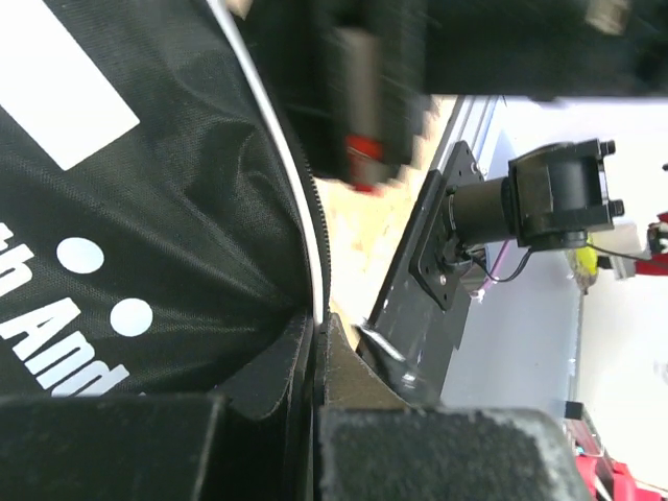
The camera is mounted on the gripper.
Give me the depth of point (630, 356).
The camera is separated from point (630, 356) by 51.3 inches.
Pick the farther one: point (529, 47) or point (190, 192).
In terms of distance to the camera, between point (529, 47) and point (190, 192) the larger belongs to point (190, 192).
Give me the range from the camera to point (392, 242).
Point (392, 242) is at a depth of 14.1 inches.
